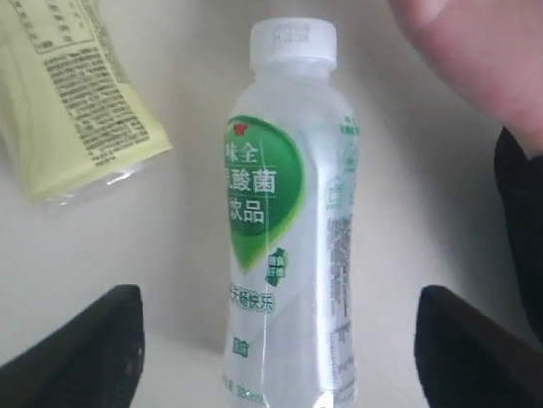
Prompt: What is the distance between the camera and the white-and-green bottle? [cm] Number only.
Response: 20

Prompt: The spot at pixel (115, 238) and the spot at pixel (321, 344): which one is nearer to the camera?
Response: spot at pixel (321, 344)

